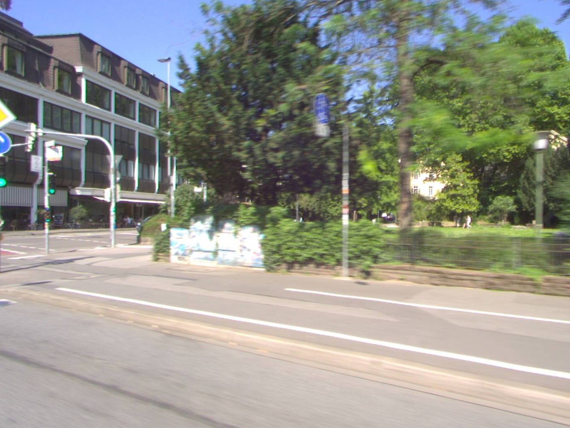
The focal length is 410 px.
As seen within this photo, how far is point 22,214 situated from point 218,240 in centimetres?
3335

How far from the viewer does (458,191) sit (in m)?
55.4

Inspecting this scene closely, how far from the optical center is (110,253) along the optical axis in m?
16.8

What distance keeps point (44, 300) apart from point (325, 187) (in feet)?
20.7

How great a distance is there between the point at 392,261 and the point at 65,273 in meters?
8.49

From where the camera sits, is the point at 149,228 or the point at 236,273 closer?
the point at 236,273

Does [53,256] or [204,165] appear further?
[53,256]

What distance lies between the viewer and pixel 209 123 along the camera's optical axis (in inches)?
385

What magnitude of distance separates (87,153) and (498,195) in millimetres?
61352

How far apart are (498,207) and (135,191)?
47904 mm

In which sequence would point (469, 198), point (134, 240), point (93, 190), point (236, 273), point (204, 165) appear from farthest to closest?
point (469, 198)
point (93, 190)
point (134, 240)
point (204, 165)
point (236, 273)

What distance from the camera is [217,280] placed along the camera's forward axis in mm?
9121

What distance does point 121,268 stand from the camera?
11805mm

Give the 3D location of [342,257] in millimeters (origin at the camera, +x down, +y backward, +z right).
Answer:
(977, -9455, 1364)

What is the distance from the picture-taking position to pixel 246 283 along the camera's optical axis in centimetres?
877

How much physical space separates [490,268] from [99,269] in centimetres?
995

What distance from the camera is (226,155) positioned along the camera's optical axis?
1052 centimetres

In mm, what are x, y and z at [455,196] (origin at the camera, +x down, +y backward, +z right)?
(-2359, -56035, 24520)

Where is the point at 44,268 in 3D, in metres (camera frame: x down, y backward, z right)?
(1.49, -12.36, -6.82)

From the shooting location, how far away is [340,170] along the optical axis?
11.0 meters

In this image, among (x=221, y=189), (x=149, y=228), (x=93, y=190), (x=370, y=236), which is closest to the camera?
(x=370, y=236)

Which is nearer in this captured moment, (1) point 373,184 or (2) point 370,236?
(2) point 370,236

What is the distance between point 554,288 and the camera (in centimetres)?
690
